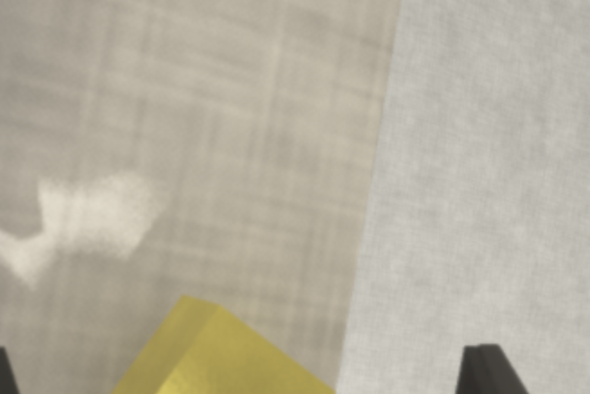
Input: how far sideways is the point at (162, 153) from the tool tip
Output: 2.4 cm left.
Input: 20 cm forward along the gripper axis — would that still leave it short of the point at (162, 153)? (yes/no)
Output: No.
